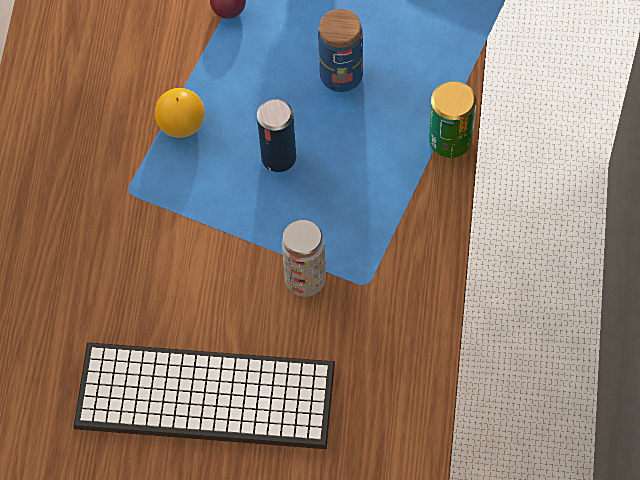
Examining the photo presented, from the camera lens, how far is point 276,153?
2.727 meters

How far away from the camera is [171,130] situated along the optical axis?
2772 mm

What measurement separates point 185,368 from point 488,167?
1.195 meters

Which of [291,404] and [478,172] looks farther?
[478,172]

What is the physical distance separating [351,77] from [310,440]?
58.0 centimetres

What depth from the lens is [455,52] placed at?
2873mm

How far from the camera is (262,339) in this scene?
8.731ft

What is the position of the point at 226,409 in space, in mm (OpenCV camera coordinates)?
(-132, 239, 2595)

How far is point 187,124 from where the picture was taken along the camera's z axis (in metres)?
2.765

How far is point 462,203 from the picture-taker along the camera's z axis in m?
2.754

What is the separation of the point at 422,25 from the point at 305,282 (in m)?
0.507

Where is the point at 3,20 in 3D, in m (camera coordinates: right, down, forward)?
(-0.494, -0.343, 2.878)

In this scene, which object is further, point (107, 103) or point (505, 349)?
point (505, 349)

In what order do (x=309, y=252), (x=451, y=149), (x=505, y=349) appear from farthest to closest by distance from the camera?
(x=505, y=349), (x=451, y=149), (x=309, y=252)

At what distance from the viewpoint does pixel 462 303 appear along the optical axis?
105.50 inches

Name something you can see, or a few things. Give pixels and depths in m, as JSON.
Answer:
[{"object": "jar", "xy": [340, 50], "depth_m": 2.736}]

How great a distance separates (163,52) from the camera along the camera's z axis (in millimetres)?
2886

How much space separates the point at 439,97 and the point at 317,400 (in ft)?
1.573
